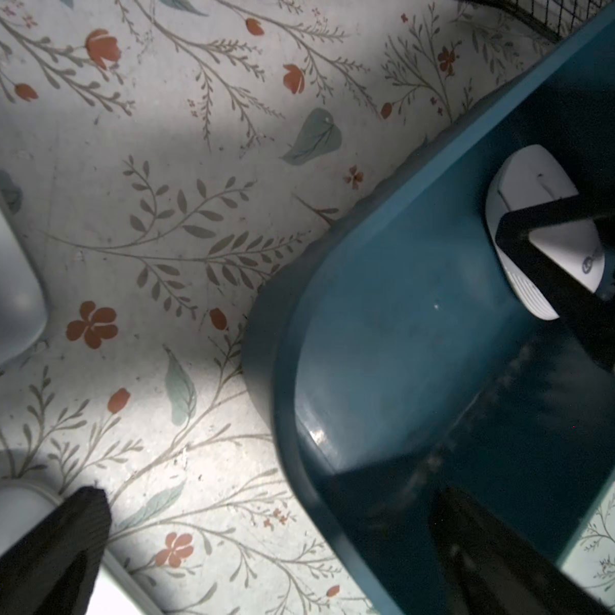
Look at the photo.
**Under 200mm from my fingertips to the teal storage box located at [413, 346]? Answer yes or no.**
yes

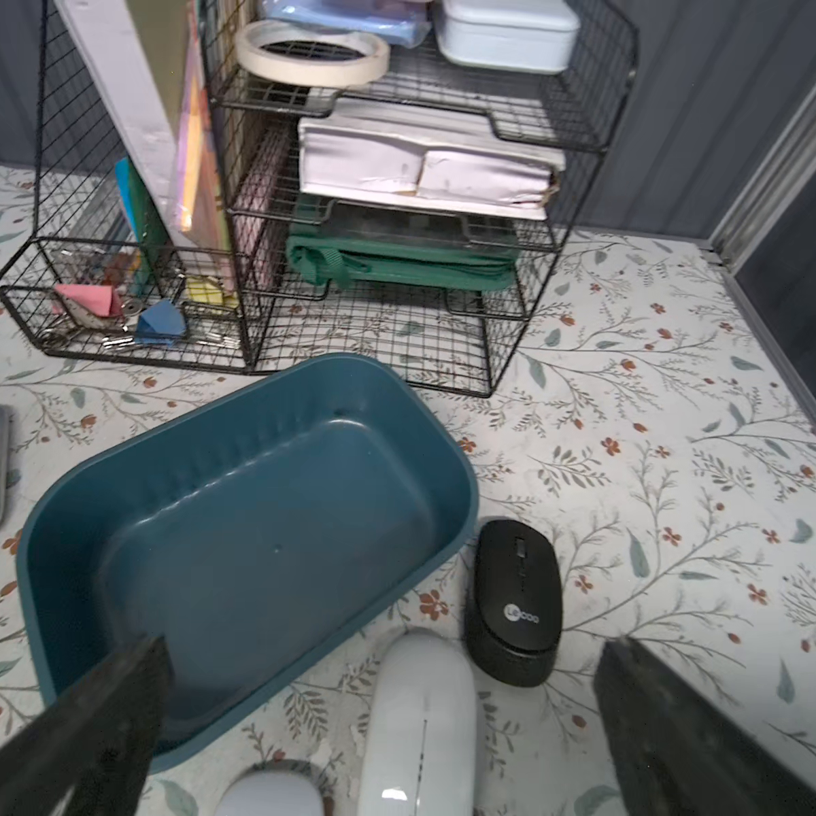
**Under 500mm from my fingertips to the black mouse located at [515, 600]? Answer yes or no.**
yes

